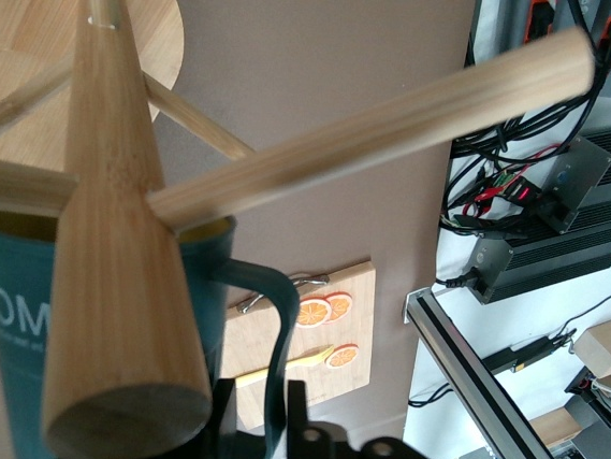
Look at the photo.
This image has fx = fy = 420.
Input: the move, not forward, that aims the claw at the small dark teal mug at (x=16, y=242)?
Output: 6.1 centimetres to the left and 7.2 centimetres up.
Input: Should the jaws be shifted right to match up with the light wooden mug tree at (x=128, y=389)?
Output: No.
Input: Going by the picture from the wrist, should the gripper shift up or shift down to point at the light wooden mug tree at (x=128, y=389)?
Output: Move up in the image.
